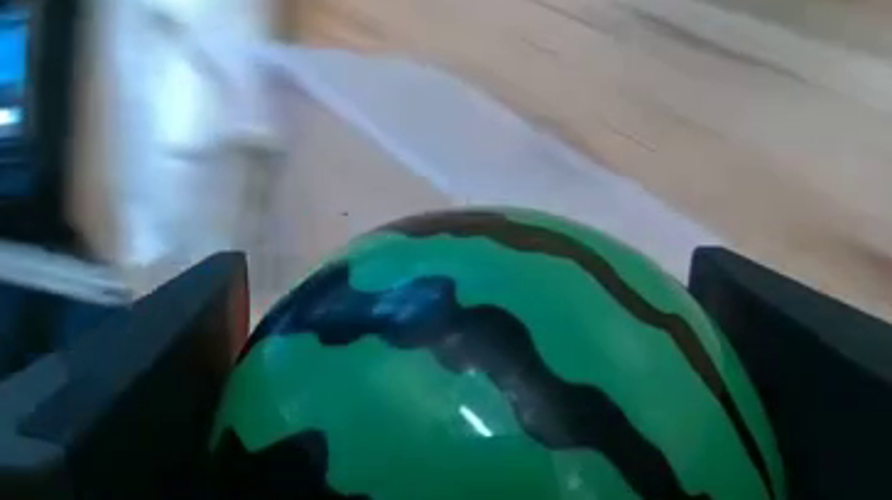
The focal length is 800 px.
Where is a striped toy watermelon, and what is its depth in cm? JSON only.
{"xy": [493, 425], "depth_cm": 6.5}
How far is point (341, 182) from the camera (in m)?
0.368
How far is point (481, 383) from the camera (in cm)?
6.7
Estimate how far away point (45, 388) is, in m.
0.068
